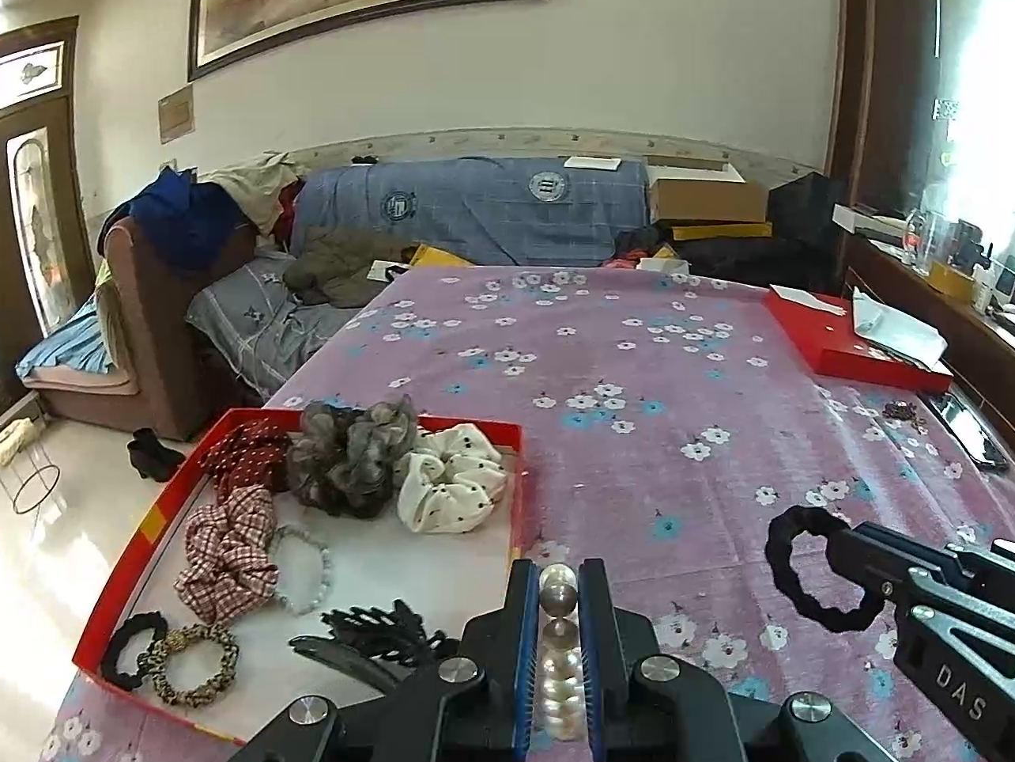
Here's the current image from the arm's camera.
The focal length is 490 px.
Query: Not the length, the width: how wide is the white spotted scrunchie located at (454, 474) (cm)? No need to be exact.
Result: 7 cm
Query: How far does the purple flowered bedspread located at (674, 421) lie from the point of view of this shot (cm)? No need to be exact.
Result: 44 cm
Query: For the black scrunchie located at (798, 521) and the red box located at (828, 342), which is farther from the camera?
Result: the red box
